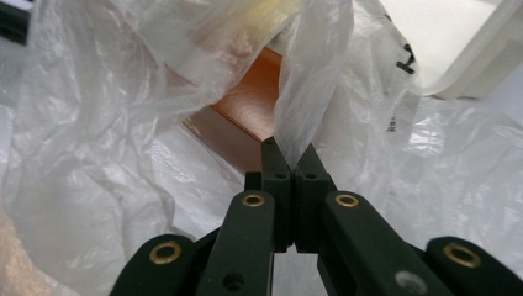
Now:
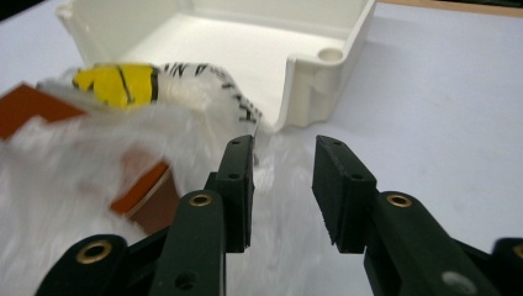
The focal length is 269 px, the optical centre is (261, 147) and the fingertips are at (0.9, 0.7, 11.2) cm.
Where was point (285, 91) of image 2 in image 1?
[467, 51]
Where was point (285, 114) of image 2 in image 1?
[454, 78]
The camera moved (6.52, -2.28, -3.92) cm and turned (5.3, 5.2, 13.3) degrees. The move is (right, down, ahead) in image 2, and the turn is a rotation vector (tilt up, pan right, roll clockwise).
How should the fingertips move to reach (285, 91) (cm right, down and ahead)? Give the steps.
In image 1: (467, 51)
Lens distortion: small
Corrected for the turn = (467, 51) rotated by (-5.3, -5.2, -13.3) degrees = (403, 45)
Parallax in x = 403 - 285 = 118 px
Pixels from centre = 403 - 261 = 142 px
Depth = (focal length · move right - pixels from centre · move ahead) / parallax = (269 · 6.52 - 142 · (-3.92)) / 118 = (1753.88 - (-556.64)) / 118 = 2310.52 / 118 = 19.6 cm
Right of the camera = (x - centre x) · depth / focal length = (285 - 261) · 19.6 / 269 = 1.7 cm
Down from the camera = (y - centre y) · depth / focal length = (91 - 147) · 19.6 / 269 = -4.1 cm
Offset = (right, down, depth) - fingertips = (1.7, -4.1, 19.6) - (0.9, 0.7, 11.2) = (0.8, -4.8, 8.4) cm
Between the fingers? no
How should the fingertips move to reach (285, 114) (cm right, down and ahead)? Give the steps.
In image 1: (454, 78)
Lens distortion: small
Corrected for the turn = (454, 78) rotated by (-5.3, -5.2, -13.3) degrees = (399, 71)
Parallax in x = 399 - 285 = 114 px
Pixels from centre = 399 - 261 = 138 px
Depth = (focal length · move right - pixels from centre · move ahead) / parallax = (269 · 6.52 - 138 · (-3.92)) / 114 = (1753.88 - (-540.96)) / 114 = 2294.84 / 114 = 20.1 cm
Right of the camera = (x - centre x) · depth / focal length = (285 - 261) · 20.1 / 269 = 1.8 cm
Down from the camera = (y - centre y) · depth / focal length = (114 - 147) · 20.1 / 269 = -2.5 cm
Offset = (right, down, depth) - fingertips = (1.8, -2.5, 20.1) - (0.9, 0.7, 11.2) = (0.9, -3.2, 8.9) cm
Between the fingers? no
